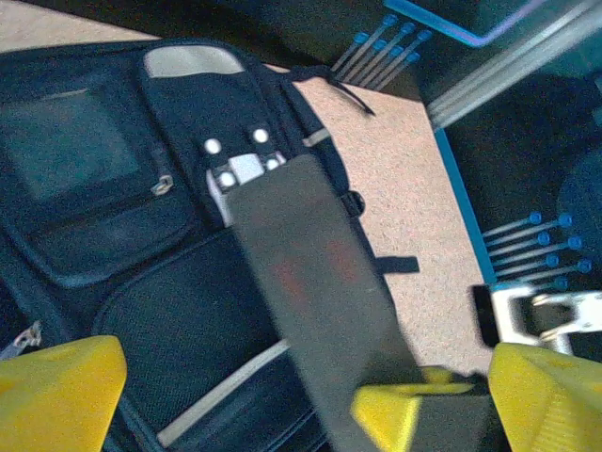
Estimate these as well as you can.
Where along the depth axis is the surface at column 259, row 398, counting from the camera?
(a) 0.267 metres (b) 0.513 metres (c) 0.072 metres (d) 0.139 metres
a
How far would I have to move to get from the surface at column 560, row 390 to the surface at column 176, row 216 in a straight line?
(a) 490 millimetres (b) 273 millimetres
b
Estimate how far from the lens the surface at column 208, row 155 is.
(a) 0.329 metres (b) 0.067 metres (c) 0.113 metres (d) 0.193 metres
a
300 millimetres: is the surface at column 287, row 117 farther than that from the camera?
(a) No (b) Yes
b
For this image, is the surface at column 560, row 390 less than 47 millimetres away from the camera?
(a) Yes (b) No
b
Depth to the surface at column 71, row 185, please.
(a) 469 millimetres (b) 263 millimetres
b
